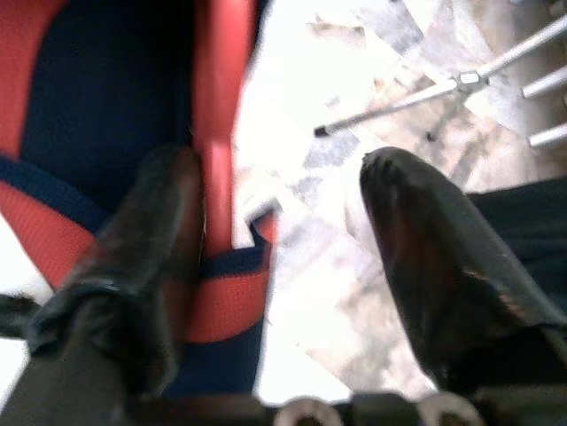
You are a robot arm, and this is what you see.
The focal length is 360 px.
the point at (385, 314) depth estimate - 91 centimeters
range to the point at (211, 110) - 8 centimeters
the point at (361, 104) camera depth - 101 centimeters
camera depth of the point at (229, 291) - 8 centimeters
